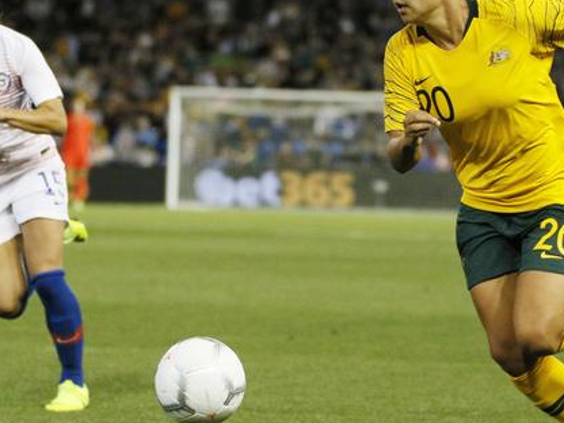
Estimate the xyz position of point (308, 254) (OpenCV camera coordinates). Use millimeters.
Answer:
(319, 515, 41840)

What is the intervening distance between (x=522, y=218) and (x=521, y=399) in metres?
4.96

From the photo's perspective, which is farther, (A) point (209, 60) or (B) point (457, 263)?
(A) point (209, 60)

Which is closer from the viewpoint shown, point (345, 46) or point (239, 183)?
point (239, 183)

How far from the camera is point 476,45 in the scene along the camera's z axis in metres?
13.5

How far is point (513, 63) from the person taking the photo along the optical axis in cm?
1353

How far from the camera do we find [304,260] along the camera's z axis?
39.6 meters

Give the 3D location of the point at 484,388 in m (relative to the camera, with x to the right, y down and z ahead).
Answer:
(1.15, 1.00, 19.68)

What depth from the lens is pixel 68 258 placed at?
3930 centimetres

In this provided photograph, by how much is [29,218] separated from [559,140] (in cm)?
413

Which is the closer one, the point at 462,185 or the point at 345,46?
the point at 462,185

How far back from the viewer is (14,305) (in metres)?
17.2

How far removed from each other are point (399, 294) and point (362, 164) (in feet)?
108

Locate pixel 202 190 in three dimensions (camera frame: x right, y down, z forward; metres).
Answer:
(-1.48, -0.39, 64.76)

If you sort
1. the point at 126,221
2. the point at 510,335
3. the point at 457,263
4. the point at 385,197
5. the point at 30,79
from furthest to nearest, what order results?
the point at 385,197
the point at 126,221
the point at 457,263
the point at 30,79
the point at 510,335

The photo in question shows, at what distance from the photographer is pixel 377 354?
23.0 meters

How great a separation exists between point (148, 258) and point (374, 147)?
1030 inches

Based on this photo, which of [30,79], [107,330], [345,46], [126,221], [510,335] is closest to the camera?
[510,335]

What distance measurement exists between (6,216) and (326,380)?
3343mm

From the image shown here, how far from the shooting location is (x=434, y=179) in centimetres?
6383

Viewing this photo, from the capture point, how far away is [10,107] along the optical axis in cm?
1728

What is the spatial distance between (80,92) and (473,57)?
59281mm

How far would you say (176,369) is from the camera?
574 inches
